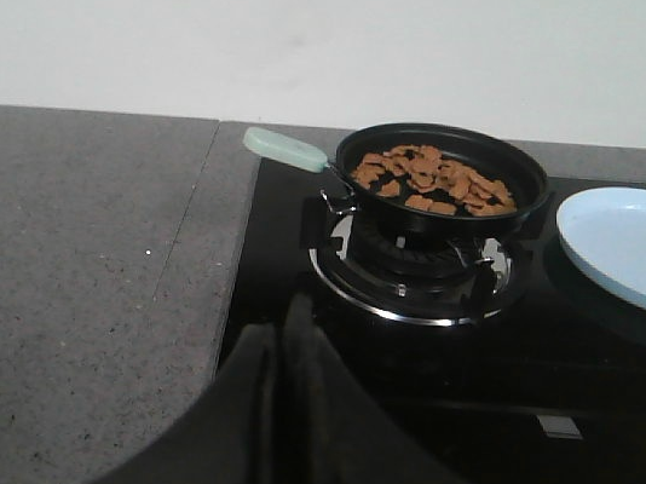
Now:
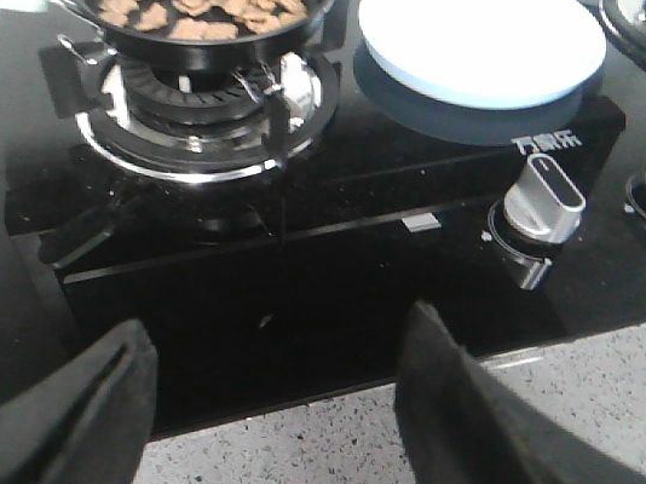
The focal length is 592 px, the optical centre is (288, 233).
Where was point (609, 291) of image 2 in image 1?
out of view
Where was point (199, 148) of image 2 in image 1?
[404, 294]
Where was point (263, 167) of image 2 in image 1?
[456, 321]
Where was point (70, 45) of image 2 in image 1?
[327, 198]
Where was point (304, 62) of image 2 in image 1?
[500, 244]
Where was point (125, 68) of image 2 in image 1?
[359, 221]
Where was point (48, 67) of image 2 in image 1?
[307, 211]
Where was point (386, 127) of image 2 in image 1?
[571, 314]
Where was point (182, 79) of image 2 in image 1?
[399, 238]
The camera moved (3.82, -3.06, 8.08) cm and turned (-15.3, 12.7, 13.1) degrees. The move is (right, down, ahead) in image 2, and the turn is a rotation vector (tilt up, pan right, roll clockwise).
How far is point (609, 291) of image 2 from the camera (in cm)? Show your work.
Match in image 1: out of view, so can't triangulate
Estimated depth ≈ 32.3 cm
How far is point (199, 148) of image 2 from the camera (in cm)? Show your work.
Match in image 1: (404, 294)
Lens distortion: small
Without the rotation = (404, 294) rotated by (15.3, -12.7, -13.1) degrees = (265, 123)
Shift in x = 265 − 199 = 66 px
Pixels from centre = 265 − 288 = -23 px
Depth = (focal length × move right − pixels from centre × move ahead) ÷ shift = (592 × 3.82 − (-23) × 8.08) ÷ 66 = (2261.44 − (-185.84)) ÷ 66 = 2447.28 ÷ 66 = 37.1 cm
